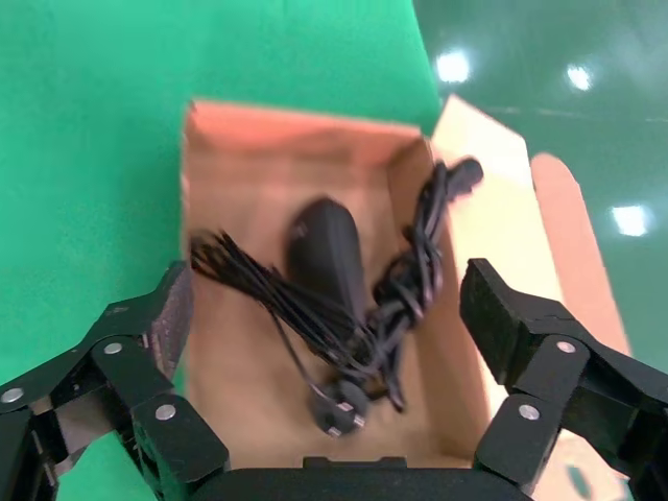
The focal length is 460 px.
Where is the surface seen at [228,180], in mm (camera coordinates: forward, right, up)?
(331, -78, 52)

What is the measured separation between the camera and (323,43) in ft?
1.39

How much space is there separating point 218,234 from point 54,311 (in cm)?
11.2

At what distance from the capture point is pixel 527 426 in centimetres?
8.3

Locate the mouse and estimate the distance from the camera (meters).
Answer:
[327, 248], 0.302 meters

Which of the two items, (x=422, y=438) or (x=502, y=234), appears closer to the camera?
(x=422, y=438)

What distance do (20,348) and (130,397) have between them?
0.700 feet

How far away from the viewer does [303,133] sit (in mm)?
328

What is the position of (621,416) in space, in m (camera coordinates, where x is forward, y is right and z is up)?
(0.100, 0.061, -0.036)

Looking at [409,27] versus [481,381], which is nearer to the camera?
[481,381]

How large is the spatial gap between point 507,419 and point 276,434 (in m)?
0.23

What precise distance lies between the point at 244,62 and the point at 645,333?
0.46m

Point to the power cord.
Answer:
(412, 280)

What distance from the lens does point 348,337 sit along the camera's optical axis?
28.8cm

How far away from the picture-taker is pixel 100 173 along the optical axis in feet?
0.98

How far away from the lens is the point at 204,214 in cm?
31.4

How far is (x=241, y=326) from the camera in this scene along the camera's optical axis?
300 millimetres

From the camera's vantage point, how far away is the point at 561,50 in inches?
23.32

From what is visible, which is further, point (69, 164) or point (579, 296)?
point (579, 296)
